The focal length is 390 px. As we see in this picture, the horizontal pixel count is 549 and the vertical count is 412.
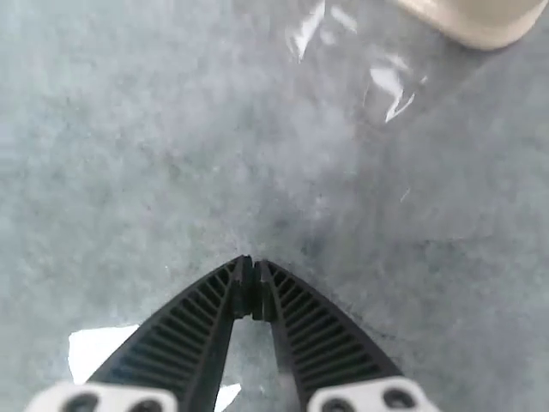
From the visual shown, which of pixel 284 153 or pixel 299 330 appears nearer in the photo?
pixel 299 330

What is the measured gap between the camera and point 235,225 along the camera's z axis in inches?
5.62

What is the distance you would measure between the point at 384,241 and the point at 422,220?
0.016m

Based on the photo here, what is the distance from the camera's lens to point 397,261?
140mm

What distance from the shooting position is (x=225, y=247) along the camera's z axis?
0.142m

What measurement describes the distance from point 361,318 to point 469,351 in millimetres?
38

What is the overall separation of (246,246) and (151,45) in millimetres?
89

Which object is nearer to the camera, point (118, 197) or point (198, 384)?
point (198, 384)

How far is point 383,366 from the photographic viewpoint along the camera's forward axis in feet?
0.284

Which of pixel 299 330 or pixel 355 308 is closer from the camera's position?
pixel 299 330

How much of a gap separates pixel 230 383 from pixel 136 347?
5.5 cm

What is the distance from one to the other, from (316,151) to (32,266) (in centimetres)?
11.3

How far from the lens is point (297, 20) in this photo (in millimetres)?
154

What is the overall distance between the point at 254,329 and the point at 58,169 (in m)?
0.095

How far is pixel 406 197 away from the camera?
5.62 inches

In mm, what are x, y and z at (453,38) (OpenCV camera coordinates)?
(64, -64, 147)

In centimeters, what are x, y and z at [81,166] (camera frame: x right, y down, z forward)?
(-7.6, -1.5, 14.8)

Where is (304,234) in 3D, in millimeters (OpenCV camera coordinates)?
(8, 10, 142)

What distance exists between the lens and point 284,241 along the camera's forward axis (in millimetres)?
141

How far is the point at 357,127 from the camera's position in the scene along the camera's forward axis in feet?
0.483

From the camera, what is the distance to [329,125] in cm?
14.8
